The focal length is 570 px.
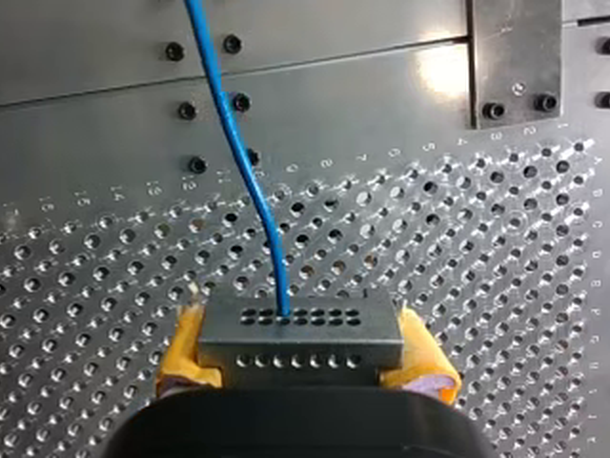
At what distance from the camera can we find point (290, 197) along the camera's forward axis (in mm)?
336

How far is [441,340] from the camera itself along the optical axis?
375 mm

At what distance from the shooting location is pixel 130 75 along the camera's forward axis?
0.308 meters

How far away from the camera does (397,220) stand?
0.347 metres

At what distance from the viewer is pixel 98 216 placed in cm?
32.7

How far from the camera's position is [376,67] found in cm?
32.1

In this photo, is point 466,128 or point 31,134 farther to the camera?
point 466,128

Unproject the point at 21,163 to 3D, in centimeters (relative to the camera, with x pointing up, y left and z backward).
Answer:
(3.6, 15.6, -31.4)

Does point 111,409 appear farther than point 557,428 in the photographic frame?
No

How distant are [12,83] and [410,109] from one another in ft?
0.709

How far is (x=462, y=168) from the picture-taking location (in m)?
0.343

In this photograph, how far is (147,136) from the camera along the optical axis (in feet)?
1.044

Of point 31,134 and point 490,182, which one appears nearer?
point 31,134

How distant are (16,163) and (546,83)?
29.8 cm

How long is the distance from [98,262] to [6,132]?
0.280 feet

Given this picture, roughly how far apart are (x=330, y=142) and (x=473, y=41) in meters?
0.094

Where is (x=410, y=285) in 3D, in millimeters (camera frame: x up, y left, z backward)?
(-35, -66, -361)
